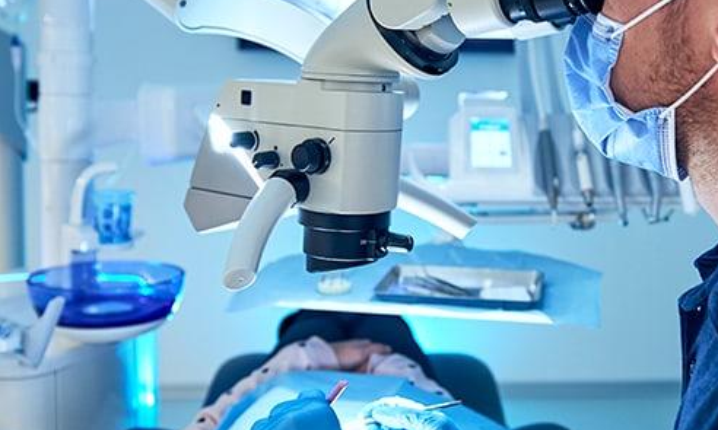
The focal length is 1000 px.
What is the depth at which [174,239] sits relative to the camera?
3.76 m

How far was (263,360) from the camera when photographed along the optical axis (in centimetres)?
227

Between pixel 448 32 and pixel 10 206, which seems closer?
pixel 448 32

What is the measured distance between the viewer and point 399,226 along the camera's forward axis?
3.39 m

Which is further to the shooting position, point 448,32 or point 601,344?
point 601,344

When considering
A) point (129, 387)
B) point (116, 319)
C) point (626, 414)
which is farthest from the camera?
point (626, 414)

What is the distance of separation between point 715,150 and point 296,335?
1.45 m

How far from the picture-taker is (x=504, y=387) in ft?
12.8

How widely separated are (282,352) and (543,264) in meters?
0.68

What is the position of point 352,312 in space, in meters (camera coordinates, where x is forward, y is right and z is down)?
(2.25, -0.01, 0.22)

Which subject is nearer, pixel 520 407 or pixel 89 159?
pixel 89 159

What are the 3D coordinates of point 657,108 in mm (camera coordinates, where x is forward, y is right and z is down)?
(916, 274, -98)

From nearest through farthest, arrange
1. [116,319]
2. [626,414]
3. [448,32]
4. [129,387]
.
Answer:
[448,32], [116,319], [129,387], [626,414]

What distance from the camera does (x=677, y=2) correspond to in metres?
0.87

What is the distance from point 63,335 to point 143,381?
0.44 metres

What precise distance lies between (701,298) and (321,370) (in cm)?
121

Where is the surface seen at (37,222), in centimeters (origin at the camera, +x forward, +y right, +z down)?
(373, -119, 3)

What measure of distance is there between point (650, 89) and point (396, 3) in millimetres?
251

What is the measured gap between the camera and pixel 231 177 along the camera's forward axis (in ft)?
3.53

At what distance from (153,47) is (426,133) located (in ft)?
3.47

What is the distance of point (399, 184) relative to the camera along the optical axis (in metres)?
1.02

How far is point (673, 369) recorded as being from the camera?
3.92 m

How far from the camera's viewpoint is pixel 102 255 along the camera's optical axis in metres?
1.79
